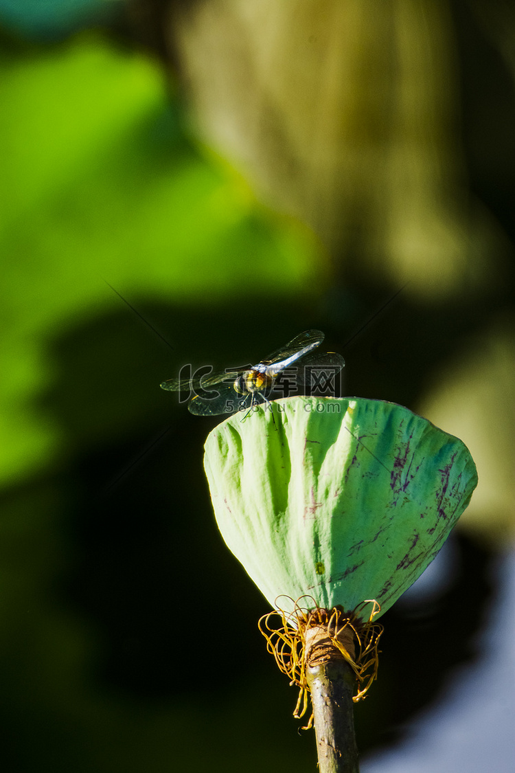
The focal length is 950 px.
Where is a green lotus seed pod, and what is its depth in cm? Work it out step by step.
Location: (336, 496)
Endpoints: (211, 492), (466, 503)
Span in pixels = sqrt((466 - 211)**2 + (503 - 492)**2) = 255 px
True span ~ 8.8 cm
Depth = focal length * true span / span in pixels = 950 * 8.8 / 255 = 32.8 cm
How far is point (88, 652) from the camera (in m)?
0.438
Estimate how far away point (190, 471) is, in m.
0.463
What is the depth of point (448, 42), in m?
0.458
